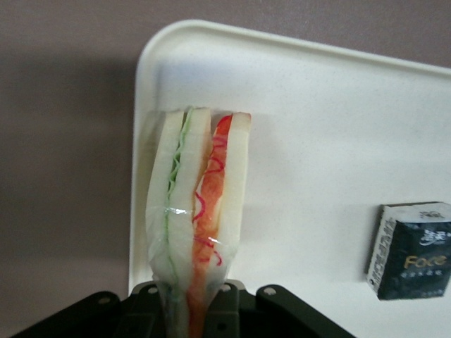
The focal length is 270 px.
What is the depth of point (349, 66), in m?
0.173
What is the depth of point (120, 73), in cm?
16.7
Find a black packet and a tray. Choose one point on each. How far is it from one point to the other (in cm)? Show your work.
Black packet: at (409, 250), depth ≈ 19.0 cm
Tray: at (317, 126), depth ≈ 18.5 cm
Gap in the image plane ≈ 10.9 cm
Depth gap = 19.0 − 18.5 = 0.5 cm
Straight-line distance = √(gap in the image plane² + depth gap²) = √(10.9² + 0.5²) = 10.9 cm
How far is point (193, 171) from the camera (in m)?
0.133
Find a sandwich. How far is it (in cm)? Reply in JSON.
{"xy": [194, 225], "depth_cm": 12.0}
